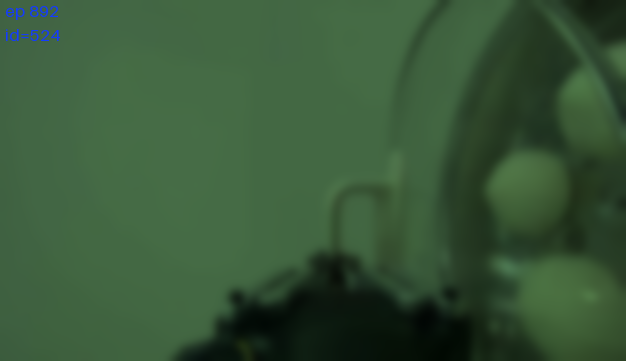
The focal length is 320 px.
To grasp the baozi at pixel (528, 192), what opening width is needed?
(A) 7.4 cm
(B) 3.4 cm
(A)
